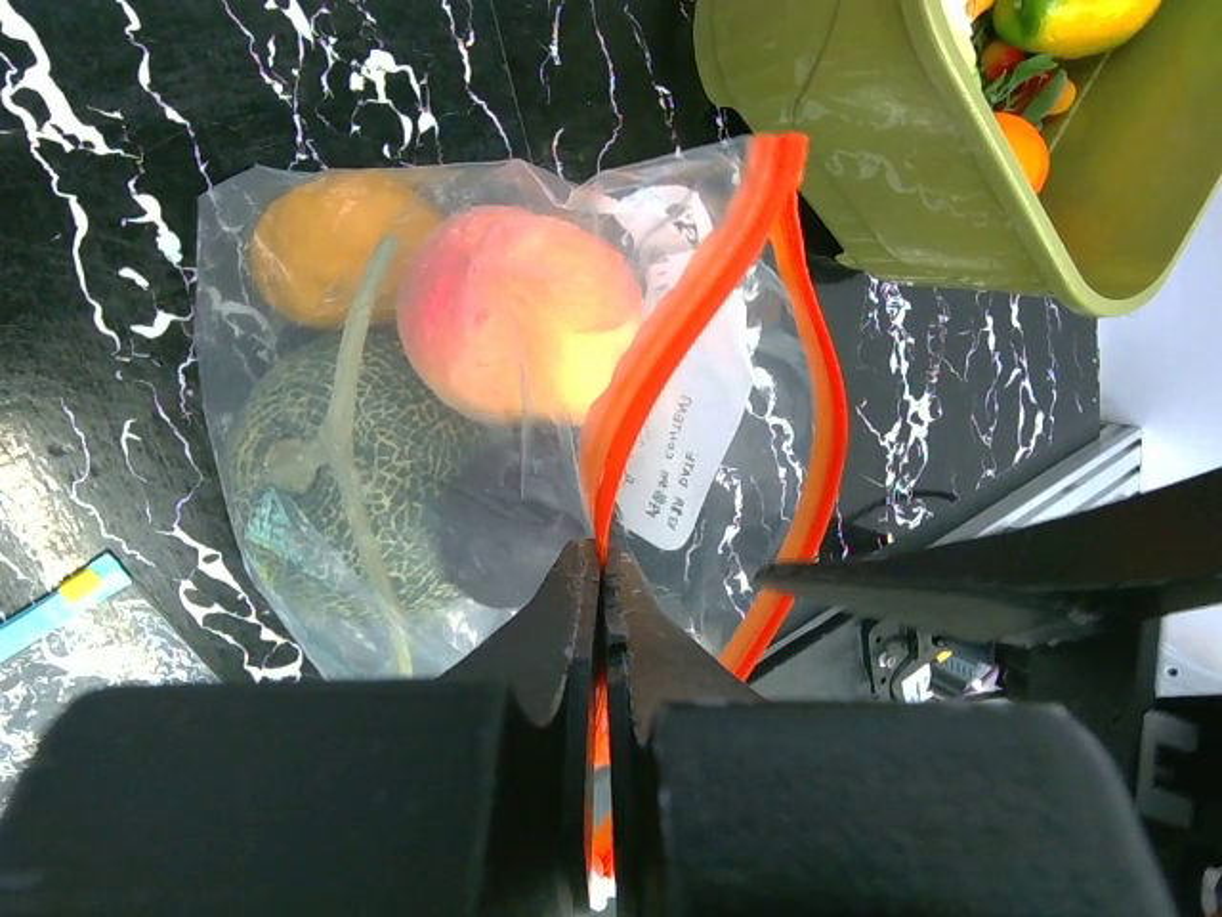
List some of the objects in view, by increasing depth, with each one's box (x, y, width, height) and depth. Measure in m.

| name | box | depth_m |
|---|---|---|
| pink peach | [397, 206, 246, 216] | 0.226 |
| blue yellow box cutter | [0, 552, 132, 111] | 0.321 |
| green plastic bin | [695, 0, 527, 317] | 0.364 |
| orange fruit | [995, 113, 55, 80] | 0.436 |

